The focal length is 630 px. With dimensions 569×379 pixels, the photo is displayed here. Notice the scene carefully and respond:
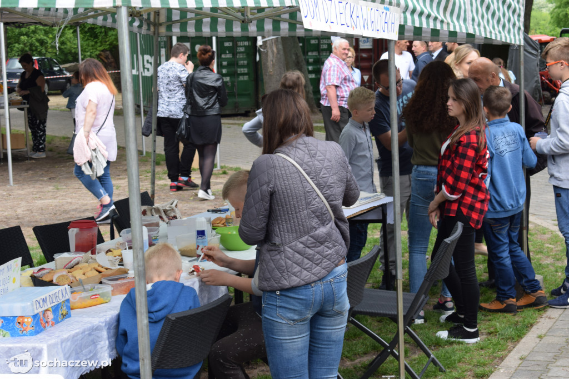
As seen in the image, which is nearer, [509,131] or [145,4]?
[145,4]

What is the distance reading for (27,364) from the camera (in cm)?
240

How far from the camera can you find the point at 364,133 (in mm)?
4840

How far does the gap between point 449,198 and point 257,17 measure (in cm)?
210

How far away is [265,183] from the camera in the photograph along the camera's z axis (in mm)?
2480

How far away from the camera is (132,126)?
238 cm

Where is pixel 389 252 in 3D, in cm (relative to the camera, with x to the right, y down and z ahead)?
(92, 55, 551)

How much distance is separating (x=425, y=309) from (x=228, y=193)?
2305 millimetres

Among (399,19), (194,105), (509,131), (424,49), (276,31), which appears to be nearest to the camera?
(399,19)

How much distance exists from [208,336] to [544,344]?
2526 mm

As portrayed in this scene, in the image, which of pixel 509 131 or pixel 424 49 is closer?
pixel 509 131

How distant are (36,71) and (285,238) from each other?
432 inches

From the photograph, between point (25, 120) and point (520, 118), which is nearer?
point (520, 118)

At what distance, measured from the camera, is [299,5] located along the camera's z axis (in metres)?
2.59

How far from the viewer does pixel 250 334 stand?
10.3ft

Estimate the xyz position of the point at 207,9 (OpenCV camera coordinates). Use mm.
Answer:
(-659, -1544, 5387)

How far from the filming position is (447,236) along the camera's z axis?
418 cm

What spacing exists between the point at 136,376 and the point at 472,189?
2.41m

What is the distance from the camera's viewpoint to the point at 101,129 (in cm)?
704

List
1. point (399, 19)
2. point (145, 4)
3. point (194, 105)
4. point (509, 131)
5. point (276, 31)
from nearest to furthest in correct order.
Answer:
point (145, 4)
point (399, 19)
point (509, 131)
point (276, 31)
point (194, 105)

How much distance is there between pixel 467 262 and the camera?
4113 millimetres

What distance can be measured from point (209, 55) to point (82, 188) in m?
3.42

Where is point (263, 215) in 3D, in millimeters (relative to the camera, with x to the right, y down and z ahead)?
(-85, 103, 2502)
